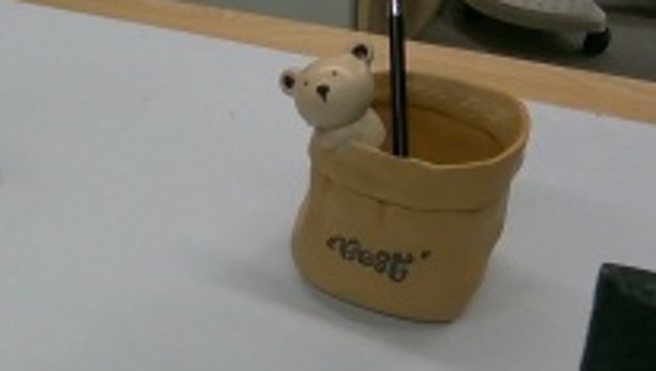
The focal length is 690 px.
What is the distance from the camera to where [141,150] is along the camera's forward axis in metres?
0.384

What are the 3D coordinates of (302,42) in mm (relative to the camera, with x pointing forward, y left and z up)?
(545, 22, 109)

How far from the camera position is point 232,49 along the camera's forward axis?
1.630ft

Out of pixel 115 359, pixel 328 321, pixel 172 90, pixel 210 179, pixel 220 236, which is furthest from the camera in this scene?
pixel 172 90

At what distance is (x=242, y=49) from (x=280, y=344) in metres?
0.280

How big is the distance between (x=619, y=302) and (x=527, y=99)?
0.400 m

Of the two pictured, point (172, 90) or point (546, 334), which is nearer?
point (546, 334)

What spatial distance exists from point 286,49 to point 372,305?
0.988ft

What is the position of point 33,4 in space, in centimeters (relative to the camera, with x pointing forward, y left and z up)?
(57.4, 25.4, 15.8)

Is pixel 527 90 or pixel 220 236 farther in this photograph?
pixel 527 90

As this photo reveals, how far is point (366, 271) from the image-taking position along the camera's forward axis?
0.270 m

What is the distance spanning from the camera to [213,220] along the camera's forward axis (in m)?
0.334

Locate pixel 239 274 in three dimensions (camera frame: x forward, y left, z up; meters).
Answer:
(0.303, 0.040, -0.039)

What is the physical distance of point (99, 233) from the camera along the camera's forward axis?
1.058 feet

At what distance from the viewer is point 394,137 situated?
284 millimetres

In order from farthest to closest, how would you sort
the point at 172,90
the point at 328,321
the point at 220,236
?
the point at 172,90 → the point at 220,236 → the point at 328,321

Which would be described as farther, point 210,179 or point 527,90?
point 527,90

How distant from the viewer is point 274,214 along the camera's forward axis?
0.340 meters

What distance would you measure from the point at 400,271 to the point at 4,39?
0.399 m

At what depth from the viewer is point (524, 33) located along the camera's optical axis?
199.2cm

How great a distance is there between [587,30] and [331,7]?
26.22 inches

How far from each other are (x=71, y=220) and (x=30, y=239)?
2.3 centimetres

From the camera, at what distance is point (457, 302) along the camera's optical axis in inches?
10.87
